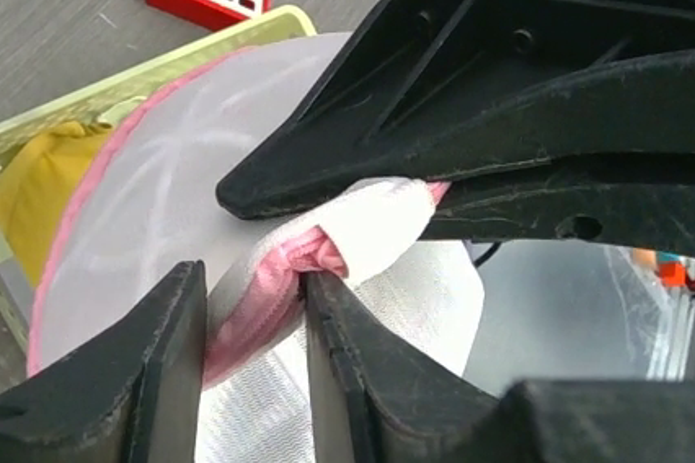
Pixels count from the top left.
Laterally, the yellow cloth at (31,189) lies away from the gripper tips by 0.140 m to the left.
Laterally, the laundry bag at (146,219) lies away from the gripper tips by 0.030 m to the left.
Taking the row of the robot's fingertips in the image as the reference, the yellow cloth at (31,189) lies above it.
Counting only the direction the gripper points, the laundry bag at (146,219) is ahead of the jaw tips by 0.035 m.
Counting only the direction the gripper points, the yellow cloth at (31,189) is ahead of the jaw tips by 0.195 m.
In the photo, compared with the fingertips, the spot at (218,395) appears lower.
